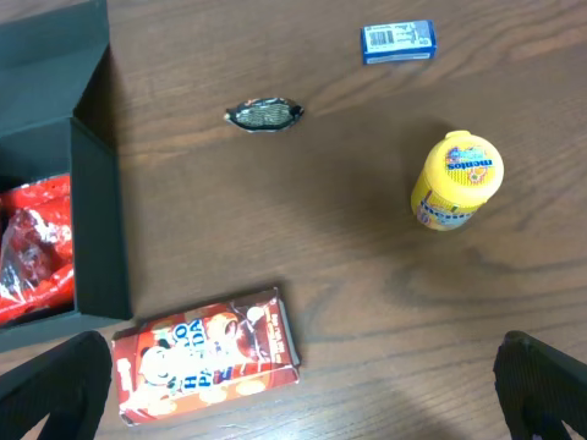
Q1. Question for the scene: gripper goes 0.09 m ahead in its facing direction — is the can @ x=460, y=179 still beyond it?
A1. Yep.

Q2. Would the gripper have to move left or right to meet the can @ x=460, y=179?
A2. Right.

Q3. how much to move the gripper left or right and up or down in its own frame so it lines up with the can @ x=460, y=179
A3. 0.116 m right, 0.024 m down.

